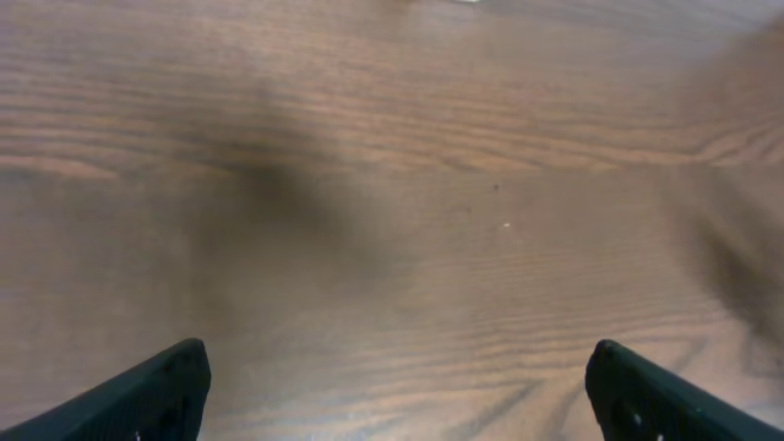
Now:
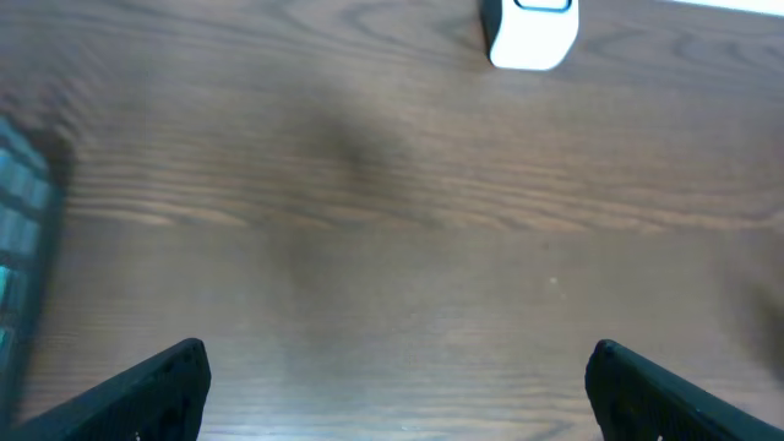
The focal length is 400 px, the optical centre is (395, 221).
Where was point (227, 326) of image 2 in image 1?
[96, 311]
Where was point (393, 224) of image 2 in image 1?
[318, 170]
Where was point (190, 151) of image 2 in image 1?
[27, 82]
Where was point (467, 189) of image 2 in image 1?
[403, 127]
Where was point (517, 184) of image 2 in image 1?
[459, 121]
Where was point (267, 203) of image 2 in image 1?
[148, 149]
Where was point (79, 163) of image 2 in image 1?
out of view
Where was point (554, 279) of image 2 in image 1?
[508, 224]
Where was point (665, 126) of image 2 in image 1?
[603, 63]
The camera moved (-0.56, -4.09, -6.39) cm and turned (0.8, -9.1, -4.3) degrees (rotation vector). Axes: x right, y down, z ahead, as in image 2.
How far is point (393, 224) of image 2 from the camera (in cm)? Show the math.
In image 1: (318, 170)
Lens distortion: small
Corrected for the turn = (318, 170) rotated by (-0.8, 9.1, 4.3) degrees = (386, 173)
Parallax in y = 173 − 224 = -51 px
Pixels from centre = 173 − 221 = -48 px
Depth = (focal length × move down − pixels from centre × move ahead) ÷ parallax = (400 × (-4.09) − (-48) × (-6.39)) ÷ (-51) = (-1636 − 306.72) ÷ (-51) = -1942.72 ÷ (-51) = 38.1 cm
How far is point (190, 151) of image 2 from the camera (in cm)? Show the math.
In image 1: (27, 82)
Lens distortion: small
Corrected for the turn = (27, 82) rotated by (-0.8, 9.1, 4.3) degrees = (141, 82)
Parallax in y = 82 − 151 = -69 px
Pixels from centre = 82 − 221 = -139 px
Depth = (focal length × move down − pixels from centre × move ahead) ÷ parallax = (400 × (-4.09) − (-139) × (-6.39)) ÷ (-69) = (-1636 − 888.21) ÷ (-69) = -2524.21 ÷ (-69) = 36.6 cm
